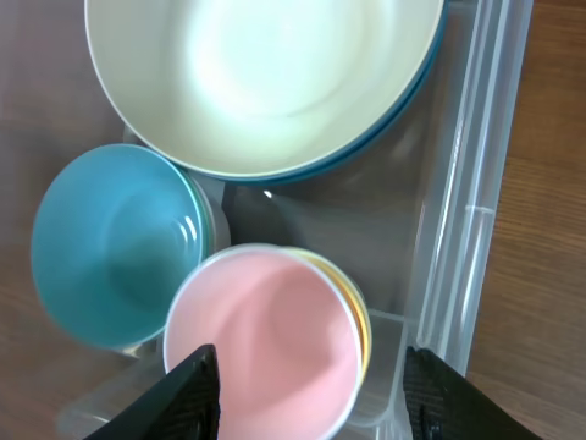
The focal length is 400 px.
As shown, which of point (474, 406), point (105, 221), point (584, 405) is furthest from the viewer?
point (105, 221)

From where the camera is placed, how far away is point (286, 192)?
28.2 centimetres

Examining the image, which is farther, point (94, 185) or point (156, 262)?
point (156, 262)

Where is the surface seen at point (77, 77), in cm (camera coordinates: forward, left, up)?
(34.6, 18.1, 12.0)

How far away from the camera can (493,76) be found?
0.805ft

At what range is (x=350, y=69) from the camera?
0.235 m

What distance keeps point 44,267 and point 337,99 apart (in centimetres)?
20.6

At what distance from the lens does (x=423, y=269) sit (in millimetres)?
251

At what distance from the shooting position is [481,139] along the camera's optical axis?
0.245m

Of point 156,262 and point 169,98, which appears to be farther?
point 156,262

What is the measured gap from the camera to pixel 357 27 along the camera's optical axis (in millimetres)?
232

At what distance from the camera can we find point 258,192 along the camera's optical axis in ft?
0.946

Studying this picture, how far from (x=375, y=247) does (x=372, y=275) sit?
0.019 meters

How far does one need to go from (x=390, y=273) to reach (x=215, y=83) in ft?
0.558

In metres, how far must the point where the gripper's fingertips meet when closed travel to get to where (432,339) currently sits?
0.178

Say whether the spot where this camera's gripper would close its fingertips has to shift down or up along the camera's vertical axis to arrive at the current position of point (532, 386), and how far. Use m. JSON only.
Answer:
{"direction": "down", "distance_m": 0.066}

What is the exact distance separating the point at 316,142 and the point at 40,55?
28.3 cm

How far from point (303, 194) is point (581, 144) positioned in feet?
0.585

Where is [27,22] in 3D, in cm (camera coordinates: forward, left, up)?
(36.7, 23.5, 17.6)

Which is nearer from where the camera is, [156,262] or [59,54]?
[156,262]

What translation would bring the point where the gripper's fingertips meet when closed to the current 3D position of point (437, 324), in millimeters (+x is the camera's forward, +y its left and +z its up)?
(152, -85, -32)

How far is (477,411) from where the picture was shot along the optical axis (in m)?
0.061

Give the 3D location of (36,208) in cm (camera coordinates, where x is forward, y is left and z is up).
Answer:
(35.0, 21.7, 1.0)

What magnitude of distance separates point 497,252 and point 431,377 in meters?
0.193

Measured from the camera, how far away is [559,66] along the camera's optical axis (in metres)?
0.234

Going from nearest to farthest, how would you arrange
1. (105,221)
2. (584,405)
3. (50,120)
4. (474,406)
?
(474,406) < (584,405) < (105,221) < (50,120)

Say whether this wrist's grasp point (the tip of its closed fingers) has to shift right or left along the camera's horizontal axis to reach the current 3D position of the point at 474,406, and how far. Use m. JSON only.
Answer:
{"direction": "right", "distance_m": 0.022}
